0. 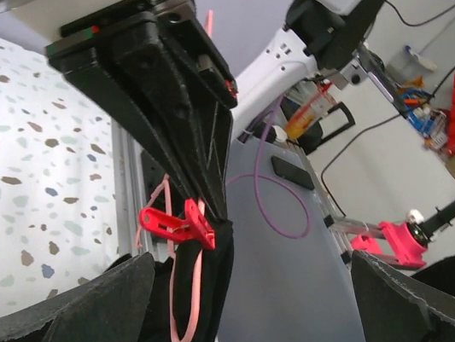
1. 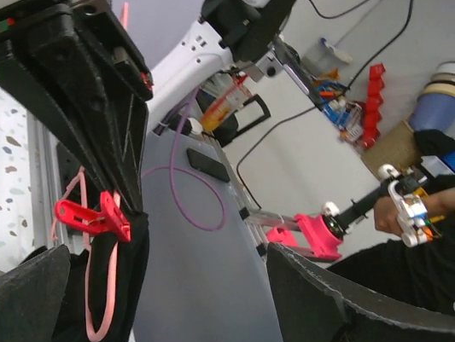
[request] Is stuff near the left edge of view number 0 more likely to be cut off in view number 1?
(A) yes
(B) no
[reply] (A) yes
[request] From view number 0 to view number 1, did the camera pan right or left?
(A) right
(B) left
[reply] (A) right
